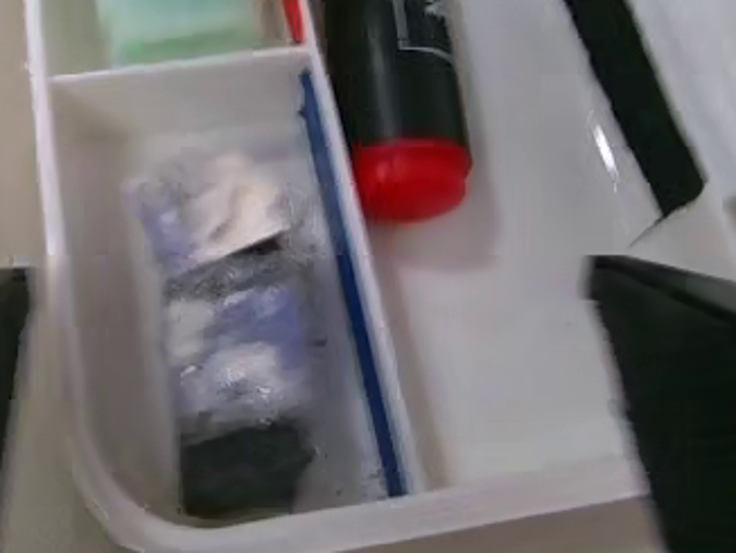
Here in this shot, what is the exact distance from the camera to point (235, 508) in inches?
4.40

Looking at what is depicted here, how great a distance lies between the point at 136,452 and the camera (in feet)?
0.373

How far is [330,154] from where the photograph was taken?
0.411 feet

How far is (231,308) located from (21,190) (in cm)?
3.9

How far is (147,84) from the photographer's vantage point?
0.409 feet

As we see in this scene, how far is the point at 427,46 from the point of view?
0.130m

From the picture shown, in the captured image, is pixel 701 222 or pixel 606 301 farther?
pixel 701 222

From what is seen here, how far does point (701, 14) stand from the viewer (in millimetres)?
136

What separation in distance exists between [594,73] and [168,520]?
0.093 meters

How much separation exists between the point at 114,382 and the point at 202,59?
0.048 meters

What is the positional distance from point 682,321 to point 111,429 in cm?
7.0

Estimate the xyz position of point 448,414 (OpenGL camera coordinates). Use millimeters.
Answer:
(10, -18, -123)

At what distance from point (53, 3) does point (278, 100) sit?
3.8 cm

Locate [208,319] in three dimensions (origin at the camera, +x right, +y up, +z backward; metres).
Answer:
(-0.022, -0.006, -0.121)

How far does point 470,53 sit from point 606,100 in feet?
0.073

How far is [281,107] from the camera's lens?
133 millimetres

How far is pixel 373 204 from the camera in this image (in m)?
0.127

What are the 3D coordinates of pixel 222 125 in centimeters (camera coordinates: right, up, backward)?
(-2.2, 2.3, -13.2)

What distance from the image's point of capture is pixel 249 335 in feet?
0.393
